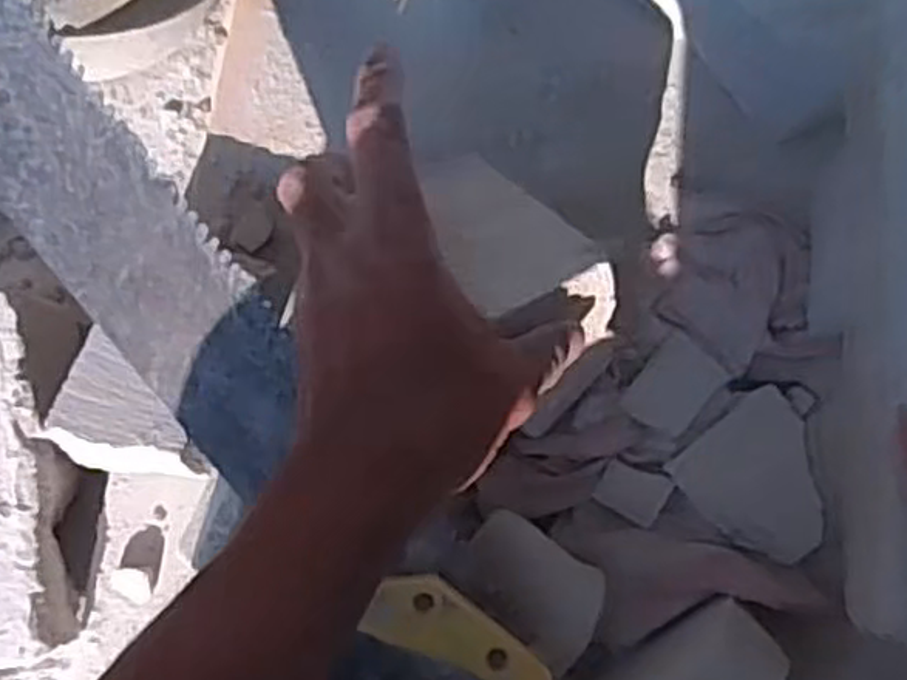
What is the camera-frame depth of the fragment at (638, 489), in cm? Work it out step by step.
Opposite edges: (600, 473), (666, 506)
Real size parallel to the image plane ≈ 3.8 cm
Size in pixels = √((666 − 600)² + (506 − 473)²) = 74 px
Focal length ≈ 1010 px
Depth = focal length × real size / size in pixels = 1010 × 3.8 / 74 = 51.9 cm
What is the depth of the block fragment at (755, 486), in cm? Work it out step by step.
Opposite edges: (709, 427), (821, 544)
Real size parallel to the image plane ≈ 8.2 cm
Size in pixels = √((821 − 709)² + (544 − 427)²) = 162 px
Depth = focal length × real size / size in pixels = 1010 × 8.2 / 162 = 51.1 cm
